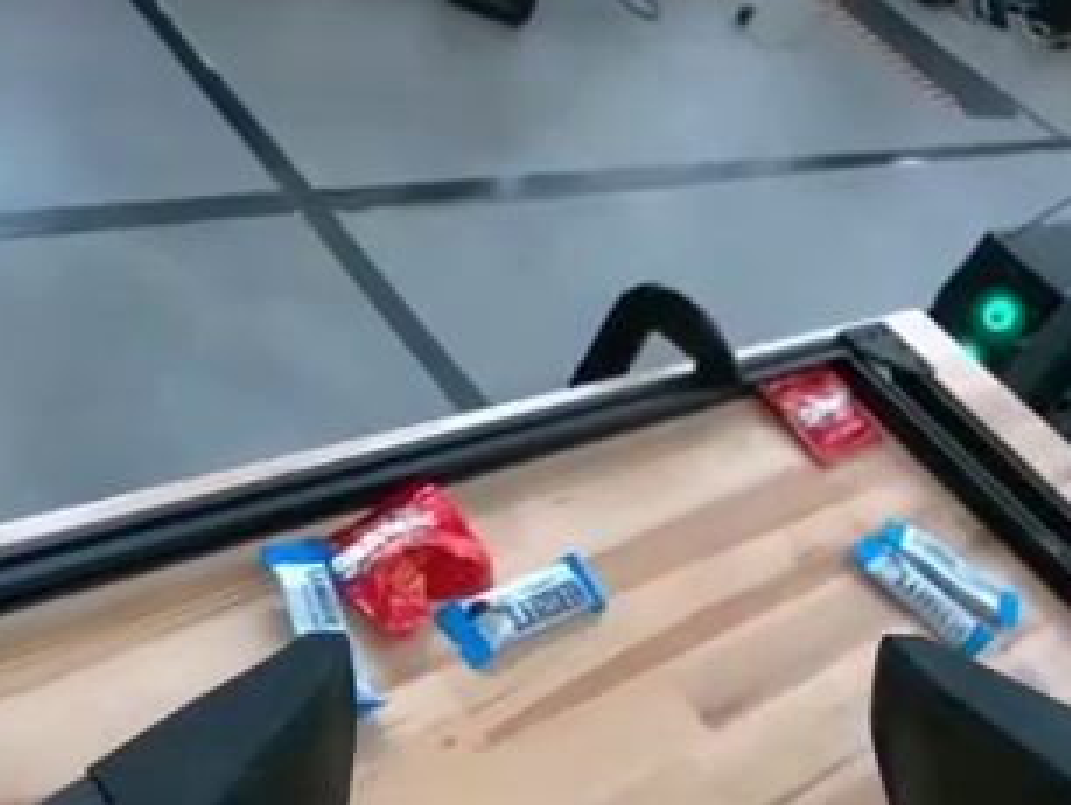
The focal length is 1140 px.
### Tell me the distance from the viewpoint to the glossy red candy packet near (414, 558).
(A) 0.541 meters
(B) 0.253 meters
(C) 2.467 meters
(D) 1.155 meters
(A) 0.541 meters

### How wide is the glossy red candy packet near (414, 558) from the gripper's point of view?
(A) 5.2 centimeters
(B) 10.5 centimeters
(A) 5.2 centimeters

